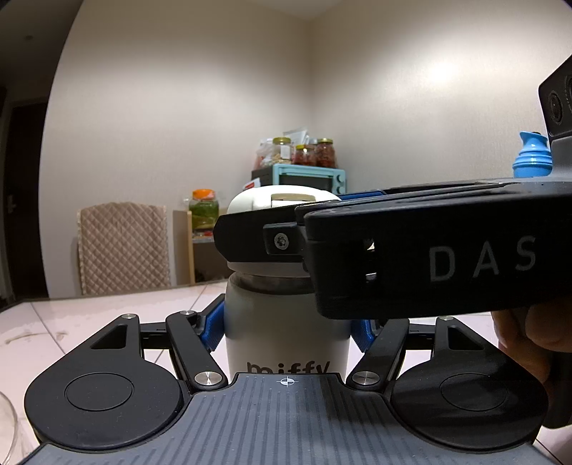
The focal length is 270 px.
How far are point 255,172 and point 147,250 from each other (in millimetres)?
670

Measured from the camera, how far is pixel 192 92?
1224mm

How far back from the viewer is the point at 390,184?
1210mm

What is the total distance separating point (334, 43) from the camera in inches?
54.83

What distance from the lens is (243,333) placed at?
0.101 metres

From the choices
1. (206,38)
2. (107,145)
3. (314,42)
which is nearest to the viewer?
(107,145)

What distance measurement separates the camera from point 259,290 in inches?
3.95

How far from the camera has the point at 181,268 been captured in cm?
129.5

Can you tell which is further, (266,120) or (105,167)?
(266,120)

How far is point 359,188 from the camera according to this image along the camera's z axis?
54.00 inches

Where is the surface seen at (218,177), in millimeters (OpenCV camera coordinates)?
(-361, -305, 1362)

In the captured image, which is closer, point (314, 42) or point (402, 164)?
point (402, 164)

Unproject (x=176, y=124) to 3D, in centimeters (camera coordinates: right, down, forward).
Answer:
(-57.1, -57.0, 120.7)

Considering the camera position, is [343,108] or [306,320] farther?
[343,108]

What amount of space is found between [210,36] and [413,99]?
3.930 ft

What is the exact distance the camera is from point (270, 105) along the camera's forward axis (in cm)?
147.6

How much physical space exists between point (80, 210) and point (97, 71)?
2.473 feet

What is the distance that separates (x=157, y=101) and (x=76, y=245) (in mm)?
829

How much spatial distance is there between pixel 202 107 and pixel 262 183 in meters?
0.551

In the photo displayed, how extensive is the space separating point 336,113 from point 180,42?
1.024 meters

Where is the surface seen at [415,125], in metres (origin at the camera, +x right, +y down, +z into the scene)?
(0.588, -0.508, 1.059)

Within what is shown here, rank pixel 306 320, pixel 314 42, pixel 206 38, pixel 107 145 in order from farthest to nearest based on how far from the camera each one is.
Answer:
pixel 314 42 > pixel 206 38 > pixel 107 145 > pixel 306 320

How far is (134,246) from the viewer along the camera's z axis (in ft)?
3.381
